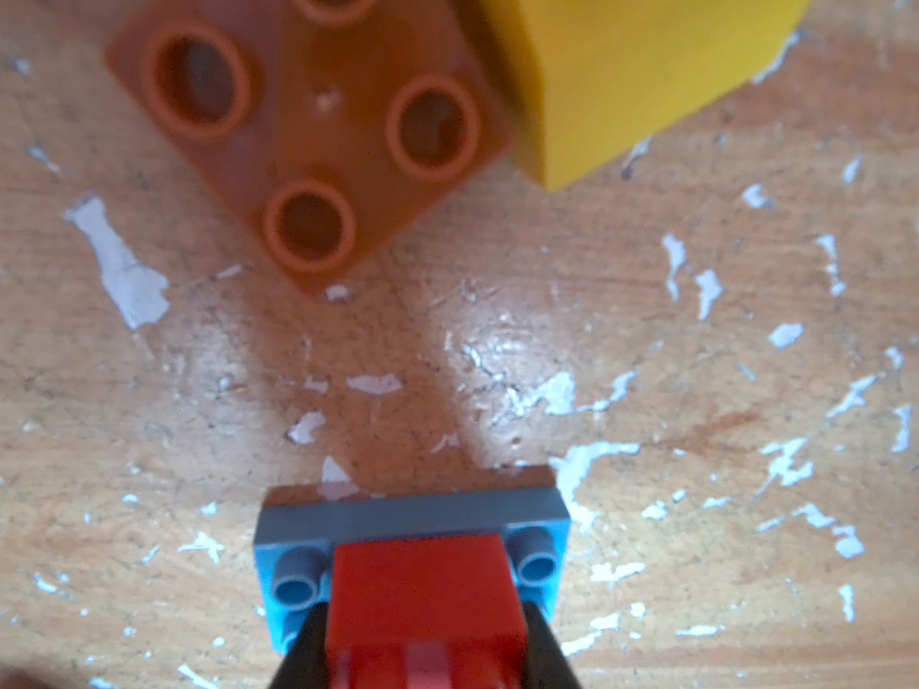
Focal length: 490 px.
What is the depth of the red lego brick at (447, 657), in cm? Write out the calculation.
Actual size ≈ 3.1 cm
Edge pixels: (329, 669), (524, 650)
Apparent size = sqrt((524 - 329)^2 + (669 - 650)^2) = 196 px
Depth = focal length * actual size / apparent size = 490 * 3.1 / 196 = 7.8 cm
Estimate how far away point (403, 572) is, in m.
0.088
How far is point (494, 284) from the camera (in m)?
0.084
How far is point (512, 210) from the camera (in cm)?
7.8
